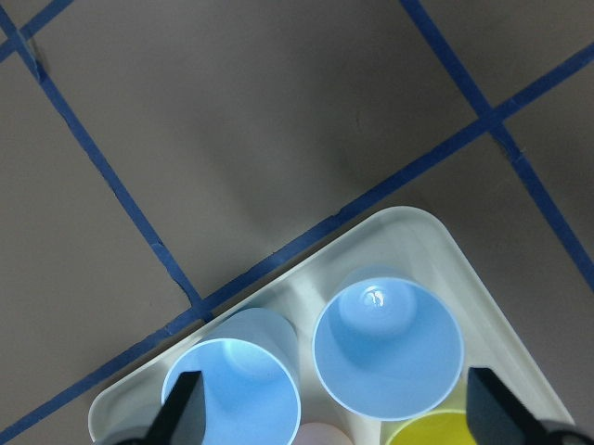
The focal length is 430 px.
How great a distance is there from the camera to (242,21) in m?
0.29

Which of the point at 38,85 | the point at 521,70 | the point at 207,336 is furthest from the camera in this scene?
the point at 38,85

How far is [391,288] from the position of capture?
0.965 feet

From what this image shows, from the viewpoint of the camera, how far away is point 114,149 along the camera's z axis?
0.31 m

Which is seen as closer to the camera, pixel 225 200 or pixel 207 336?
pixel 207 336

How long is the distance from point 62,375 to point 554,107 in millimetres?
403

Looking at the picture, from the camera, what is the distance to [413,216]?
0.29m

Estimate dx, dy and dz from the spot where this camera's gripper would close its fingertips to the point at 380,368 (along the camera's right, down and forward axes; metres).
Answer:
(0.038, 0.033, 0.109)

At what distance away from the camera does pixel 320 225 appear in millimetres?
301

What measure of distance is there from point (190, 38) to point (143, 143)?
80mm

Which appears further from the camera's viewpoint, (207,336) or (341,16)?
(341,16)

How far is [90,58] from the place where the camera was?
0.30m

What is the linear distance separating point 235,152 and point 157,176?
6.0 centimetres

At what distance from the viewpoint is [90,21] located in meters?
0.30

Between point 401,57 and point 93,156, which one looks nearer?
point 401,57

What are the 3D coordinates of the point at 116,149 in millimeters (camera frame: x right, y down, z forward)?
(-131, -54, 309)

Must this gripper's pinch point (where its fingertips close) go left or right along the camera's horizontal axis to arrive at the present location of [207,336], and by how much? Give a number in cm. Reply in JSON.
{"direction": "left", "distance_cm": 6.5}

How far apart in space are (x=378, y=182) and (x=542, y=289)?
13.3 centimetres

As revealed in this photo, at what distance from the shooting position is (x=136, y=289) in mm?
320

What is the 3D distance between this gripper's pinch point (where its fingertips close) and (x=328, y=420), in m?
0.17

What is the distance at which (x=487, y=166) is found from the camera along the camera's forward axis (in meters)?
0.28

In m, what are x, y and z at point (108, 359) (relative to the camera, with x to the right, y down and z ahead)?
(-0.146, 0.103, 0.328)

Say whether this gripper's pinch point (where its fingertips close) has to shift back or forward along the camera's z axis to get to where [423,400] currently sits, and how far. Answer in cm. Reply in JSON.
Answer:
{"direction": "forward", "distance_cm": 6.6}

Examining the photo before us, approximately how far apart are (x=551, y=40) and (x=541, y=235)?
12.5 centimetres

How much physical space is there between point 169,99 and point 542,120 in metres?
0.25

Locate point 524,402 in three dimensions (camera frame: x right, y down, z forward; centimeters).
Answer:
(15.7, 12.5, 29.9)

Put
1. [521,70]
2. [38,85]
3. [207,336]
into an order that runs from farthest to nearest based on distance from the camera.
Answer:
1. [38,85]
2. [521,70]
3. [207,336]
